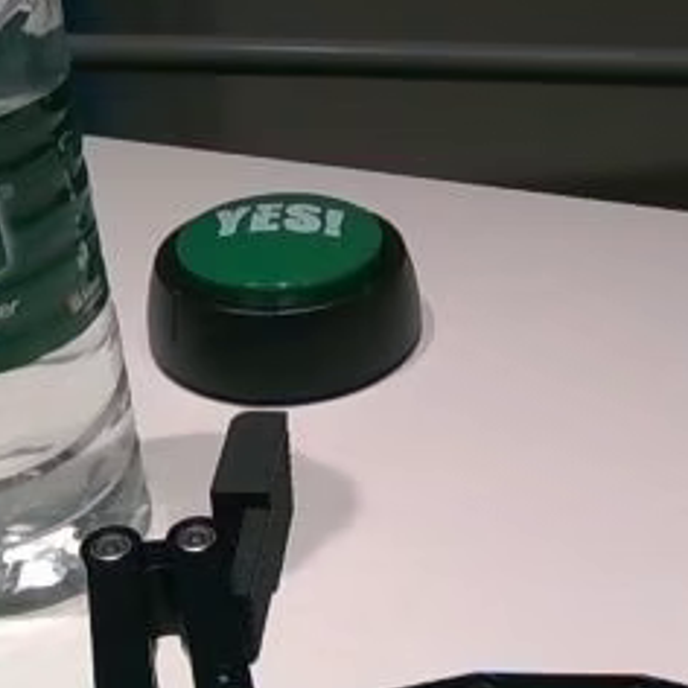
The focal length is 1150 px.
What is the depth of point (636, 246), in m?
0.432
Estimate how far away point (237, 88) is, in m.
0.976
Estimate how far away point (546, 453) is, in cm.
32.5
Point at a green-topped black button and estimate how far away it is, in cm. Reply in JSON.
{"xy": [284, 292], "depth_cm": 33.8}
